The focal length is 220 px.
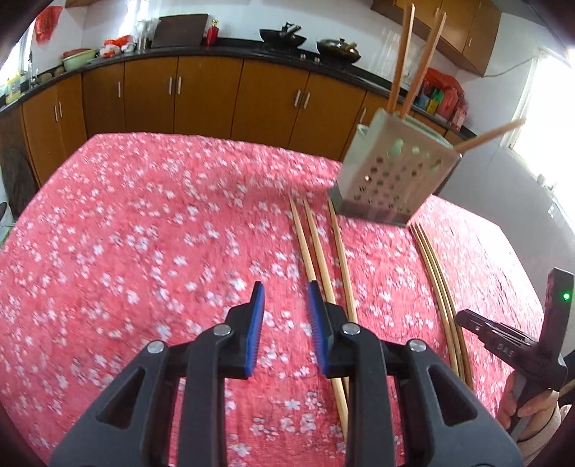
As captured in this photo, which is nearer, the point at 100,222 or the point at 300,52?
the point at 100,222

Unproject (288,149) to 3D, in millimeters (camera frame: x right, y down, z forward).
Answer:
(9, -562, 1383)

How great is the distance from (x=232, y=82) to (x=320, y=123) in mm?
596

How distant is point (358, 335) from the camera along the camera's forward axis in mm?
72

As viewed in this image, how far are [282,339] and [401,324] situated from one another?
0.12 metres

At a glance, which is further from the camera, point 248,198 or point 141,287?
point 248,198

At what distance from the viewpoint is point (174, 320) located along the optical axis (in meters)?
0.14

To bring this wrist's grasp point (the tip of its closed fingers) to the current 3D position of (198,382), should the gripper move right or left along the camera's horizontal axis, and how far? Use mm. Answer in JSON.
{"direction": "left", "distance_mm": 25}

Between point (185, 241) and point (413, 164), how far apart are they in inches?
10.17

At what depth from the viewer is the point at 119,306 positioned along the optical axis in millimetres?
131

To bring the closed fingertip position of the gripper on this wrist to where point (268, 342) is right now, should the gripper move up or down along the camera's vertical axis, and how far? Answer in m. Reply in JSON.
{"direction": "down", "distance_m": 0.046}

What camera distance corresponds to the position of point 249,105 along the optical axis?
112.7cm

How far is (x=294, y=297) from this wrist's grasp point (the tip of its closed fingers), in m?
0.06

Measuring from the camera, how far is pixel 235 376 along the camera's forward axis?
61 millimetres

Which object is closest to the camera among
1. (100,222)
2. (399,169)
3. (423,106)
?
(100,222)

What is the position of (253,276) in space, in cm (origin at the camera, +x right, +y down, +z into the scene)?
(-2.8, 3.6, 18.7)

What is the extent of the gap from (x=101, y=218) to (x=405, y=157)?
0.34 metres

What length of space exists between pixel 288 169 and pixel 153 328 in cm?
27.3

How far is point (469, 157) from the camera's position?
4.501 feet

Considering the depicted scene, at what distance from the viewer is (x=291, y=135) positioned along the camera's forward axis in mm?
1312

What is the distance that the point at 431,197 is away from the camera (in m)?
0.43

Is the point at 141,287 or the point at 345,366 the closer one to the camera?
the point at 345,366

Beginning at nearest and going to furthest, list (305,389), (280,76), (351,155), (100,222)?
(305,389) < (100,222) < (351,155) < (280,76)

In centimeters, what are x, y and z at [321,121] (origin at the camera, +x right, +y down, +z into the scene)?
(22.0, -70.9, 124.4)

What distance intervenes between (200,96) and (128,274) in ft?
4.14

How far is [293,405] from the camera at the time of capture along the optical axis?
0.12 meters

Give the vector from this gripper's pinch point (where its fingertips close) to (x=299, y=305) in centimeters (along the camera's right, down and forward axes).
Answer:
(1.1, 2.5, 4.9)
